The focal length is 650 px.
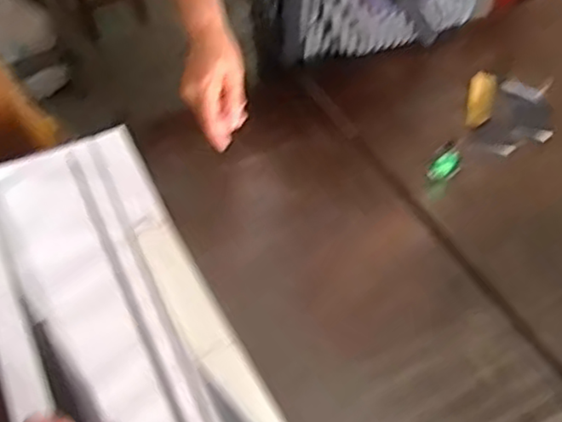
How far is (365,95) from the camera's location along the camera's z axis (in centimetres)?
103.2

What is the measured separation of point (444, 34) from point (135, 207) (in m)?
0.64

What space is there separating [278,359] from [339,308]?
0.10 m

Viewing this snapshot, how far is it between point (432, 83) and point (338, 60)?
17.2cm

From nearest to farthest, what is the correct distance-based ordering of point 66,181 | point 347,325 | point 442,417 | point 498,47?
point 442,417 < point 347,325 < point 66,181 < point 498,47

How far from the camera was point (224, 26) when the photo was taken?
805 mm

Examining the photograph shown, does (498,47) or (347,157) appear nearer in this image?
(347,157)

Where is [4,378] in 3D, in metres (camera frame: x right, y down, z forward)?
(-0.311, 0.191, 0.769)

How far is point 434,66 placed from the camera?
3.554 ft

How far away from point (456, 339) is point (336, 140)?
1.167 feet

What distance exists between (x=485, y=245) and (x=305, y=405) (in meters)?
0.34

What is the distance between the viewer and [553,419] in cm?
71.1

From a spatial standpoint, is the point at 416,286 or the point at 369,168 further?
the point at 369,168

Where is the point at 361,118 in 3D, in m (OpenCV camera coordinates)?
(0.126, -0.142, 0.997)

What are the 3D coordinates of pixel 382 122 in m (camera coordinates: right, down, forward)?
(0.159, -0.136, 0.998)

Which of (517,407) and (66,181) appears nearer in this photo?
(517,407)

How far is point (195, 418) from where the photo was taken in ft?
2.36

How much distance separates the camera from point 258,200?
93.8 cm

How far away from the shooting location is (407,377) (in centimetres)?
74.6

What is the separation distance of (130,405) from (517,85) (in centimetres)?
74.1

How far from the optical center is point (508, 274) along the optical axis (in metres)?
0.86

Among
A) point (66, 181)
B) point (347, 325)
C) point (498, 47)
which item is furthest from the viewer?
point (498, 47)

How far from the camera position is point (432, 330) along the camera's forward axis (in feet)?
2.56
